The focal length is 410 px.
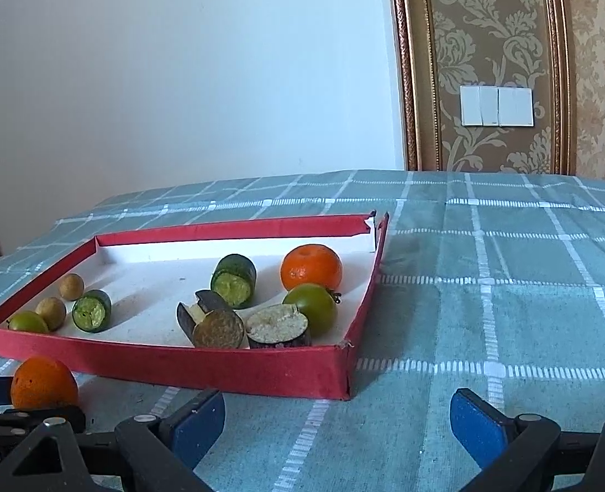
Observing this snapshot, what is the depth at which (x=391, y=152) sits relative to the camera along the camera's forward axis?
0.92 meters

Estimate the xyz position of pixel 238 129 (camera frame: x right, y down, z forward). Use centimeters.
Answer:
(-14.9, -26.9, 92.2)

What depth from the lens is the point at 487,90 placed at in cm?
77.6

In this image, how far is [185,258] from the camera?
0.40 meters

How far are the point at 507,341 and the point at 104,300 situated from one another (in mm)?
286

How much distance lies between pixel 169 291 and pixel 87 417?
5.88 inches

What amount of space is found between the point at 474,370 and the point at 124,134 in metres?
0.98

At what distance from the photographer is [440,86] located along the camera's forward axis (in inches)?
30.76

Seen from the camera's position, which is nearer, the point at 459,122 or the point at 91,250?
the point at 91,250

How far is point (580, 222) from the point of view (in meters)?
0.37

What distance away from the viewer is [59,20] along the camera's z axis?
2.734 feet

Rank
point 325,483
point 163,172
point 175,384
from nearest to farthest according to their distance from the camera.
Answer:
point 325,483 → point 175,384 → point 163,172

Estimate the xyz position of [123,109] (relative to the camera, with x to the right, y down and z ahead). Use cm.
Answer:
(-44.4, -34.5, 91.9)

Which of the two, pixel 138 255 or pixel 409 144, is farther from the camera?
pixel 409 144

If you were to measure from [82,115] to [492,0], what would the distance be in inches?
39.42

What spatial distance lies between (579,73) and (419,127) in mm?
460

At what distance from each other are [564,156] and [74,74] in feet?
4.00

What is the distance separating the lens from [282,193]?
0.60 metres

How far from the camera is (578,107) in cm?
80.8

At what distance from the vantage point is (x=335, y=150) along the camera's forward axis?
0.93 meters

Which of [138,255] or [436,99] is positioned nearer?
[138,255]

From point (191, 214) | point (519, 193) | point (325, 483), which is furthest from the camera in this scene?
point (191, 214)

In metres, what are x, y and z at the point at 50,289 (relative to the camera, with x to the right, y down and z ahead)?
(-0.251, 0.035, 0.354)
